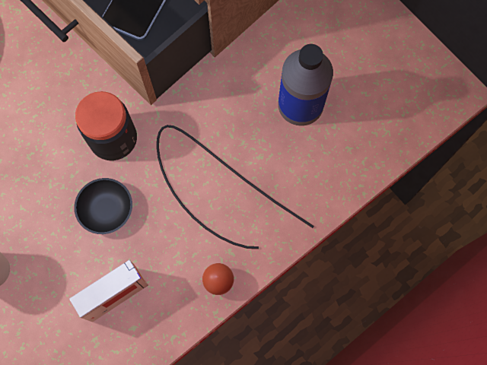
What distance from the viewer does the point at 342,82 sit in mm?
993

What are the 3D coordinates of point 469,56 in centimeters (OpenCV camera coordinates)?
(33.5, -18.6, 97.5)

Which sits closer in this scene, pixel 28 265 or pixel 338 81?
pixel 28 265

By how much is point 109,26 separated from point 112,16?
15.8 cm

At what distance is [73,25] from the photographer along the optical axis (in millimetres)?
933

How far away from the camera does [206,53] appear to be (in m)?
0.997

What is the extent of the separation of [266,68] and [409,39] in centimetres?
22.4

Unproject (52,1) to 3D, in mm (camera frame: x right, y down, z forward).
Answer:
(-279, -265, 963)

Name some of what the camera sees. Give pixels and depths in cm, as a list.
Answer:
- bowl (103, 206): 93.4 cm

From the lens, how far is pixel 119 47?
854mm

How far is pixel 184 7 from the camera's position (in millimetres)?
1020

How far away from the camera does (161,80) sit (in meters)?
0.944

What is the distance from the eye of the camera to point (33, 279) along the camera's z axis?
0.909m

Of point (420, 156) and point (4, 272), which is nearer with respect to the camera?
point (4, 272)

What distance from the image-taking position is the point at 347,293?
4.963ft

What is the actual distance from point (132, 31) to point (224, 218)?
1.052 feet

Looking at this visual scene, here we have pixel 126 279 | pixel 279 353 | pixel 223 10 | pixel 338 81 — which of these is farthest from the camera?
pixel 279 353

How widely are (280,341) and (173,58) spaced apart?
0.795 metres
